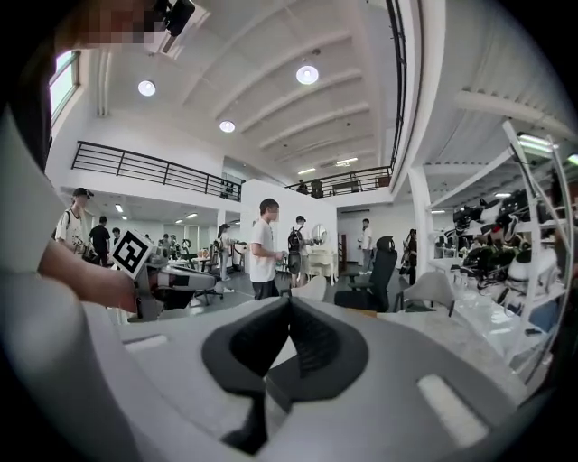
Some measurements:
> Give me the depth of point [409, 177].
6.7 ft
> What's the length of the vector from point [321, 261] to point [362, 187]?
12.1 ft
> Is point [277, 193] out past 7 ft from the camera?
yes
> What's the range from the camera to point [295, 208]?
13.8 ft
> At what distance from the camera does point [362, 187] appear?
16.4 ft
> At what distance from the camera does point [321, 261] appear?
10.9 ft
